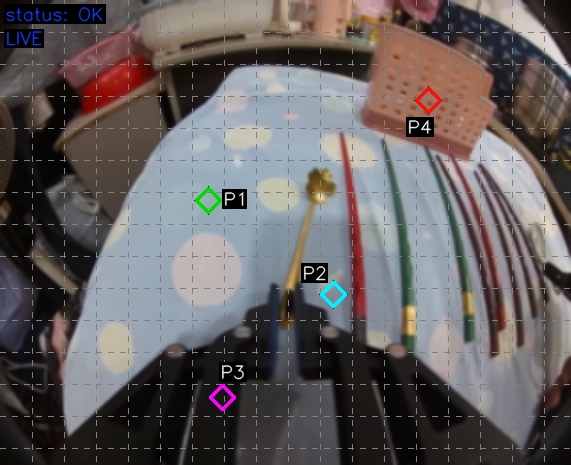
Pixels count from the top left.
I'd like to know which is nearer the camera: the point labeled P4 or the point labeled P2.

The point labeled P2.

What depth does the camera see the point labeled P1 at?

Roughly 16.5 centimeters.

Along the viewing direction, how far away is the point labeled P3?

Roughly 4.7 centimeters.

